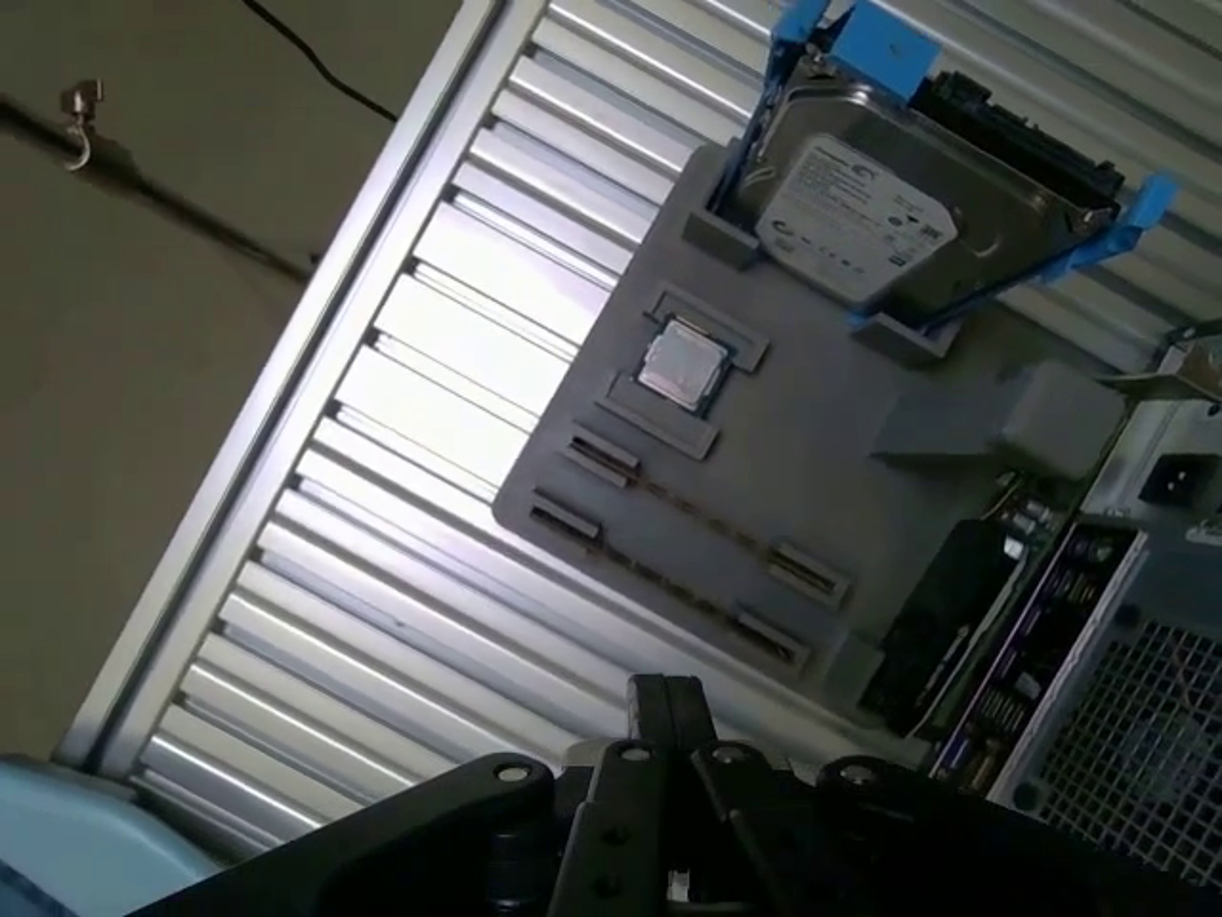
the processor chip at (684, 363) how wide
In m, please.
It's about 0.036 metres across.
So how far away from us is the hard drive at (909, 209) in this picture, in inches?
Estimated at 9.8 inches.
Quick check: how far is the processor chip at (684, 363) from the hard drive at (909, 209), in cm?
roughly 12.2 centimetres
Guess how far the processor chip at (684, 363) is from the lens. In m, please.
About 0.344 metres.
